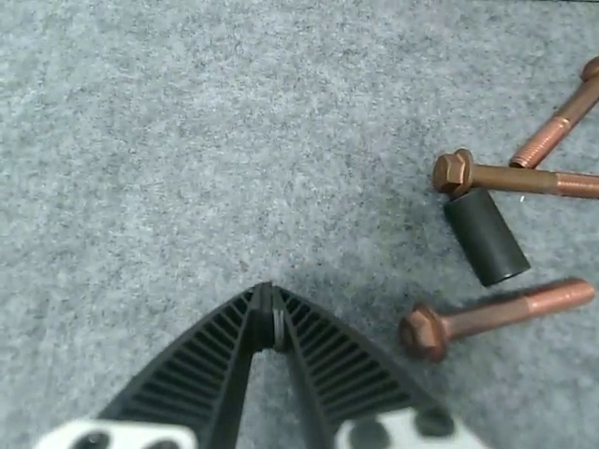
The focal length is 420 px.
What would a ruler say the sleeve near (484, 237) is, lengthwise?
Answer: 3.4 centimetres
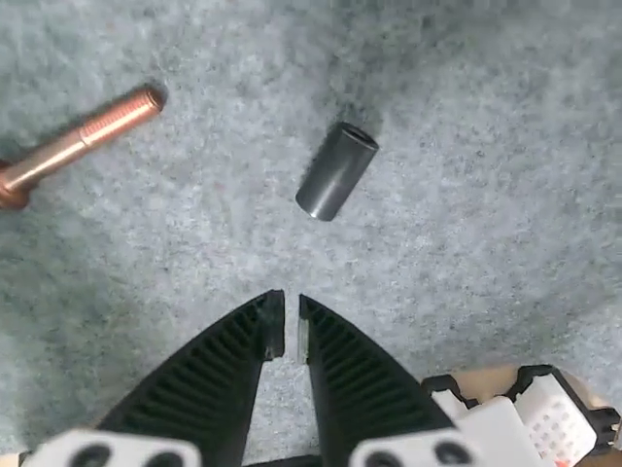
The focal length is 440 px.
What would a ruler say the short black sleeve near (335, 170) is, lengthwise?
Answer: 3.7 centimetres
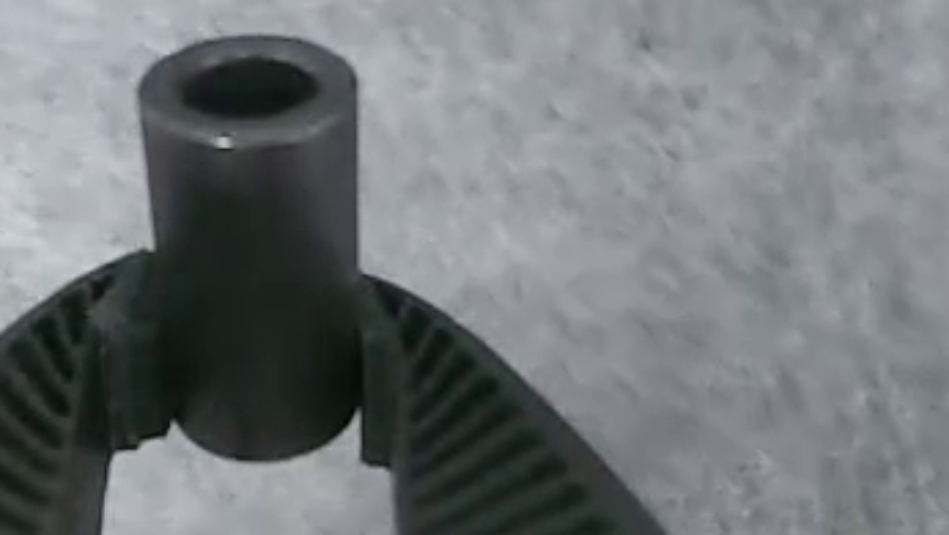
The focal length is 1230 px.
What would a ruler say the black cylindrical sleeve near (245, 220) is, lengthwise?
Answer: 4.1 centimetres
